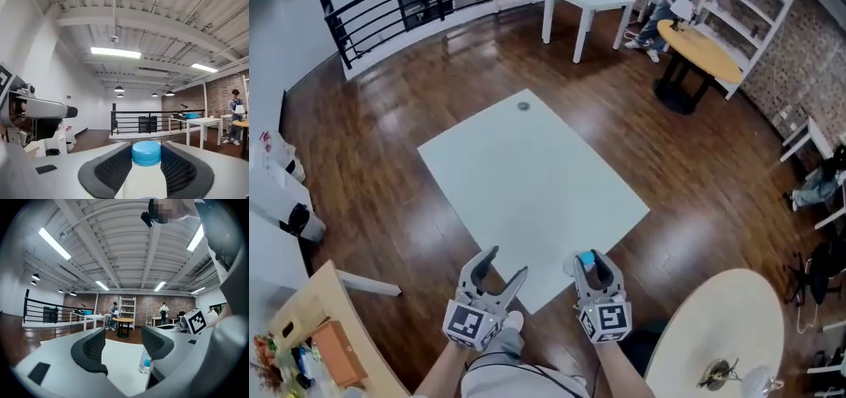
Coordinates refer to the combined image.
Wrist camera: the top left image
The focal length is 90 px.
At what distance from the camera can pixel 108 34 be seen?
2259 millimetres

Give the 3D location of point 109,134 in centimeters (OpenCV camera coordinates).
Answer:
(-69.0, 155.4, 413.4)

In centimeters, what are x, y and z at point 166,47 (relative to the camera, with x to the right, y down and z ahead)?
(130.6, -171.2, 249.4)

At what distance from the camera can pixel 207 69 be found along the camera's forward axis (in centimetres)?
224.4

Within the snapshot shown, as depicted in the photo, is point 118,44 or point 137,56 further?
point 118,44

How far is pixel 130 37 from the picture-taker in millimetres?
2306

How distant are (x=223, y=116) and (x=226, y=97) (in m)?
1.187

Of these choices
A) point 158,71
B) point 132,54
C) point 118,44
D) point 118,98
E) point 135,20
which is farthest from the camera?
point 118,98

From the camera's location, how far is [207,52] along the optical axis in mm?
2144

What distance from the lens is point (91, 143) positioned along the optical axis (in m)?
2.888

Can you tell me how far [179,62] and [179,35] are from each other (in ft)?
7.080

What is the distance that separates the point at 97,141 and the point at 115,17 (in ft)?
11.448

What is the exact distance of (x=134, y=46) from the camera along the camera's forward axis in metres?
2.709

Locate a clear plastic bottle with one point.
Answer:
(145, 192)

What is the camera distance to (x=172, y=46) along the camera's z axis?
2368 millimetres

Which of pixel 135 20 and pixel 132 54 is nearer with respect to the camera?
pixel 135 20

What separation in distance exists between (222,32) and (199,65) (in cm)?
122.9

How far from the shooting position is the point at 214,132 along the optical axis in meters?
2.549
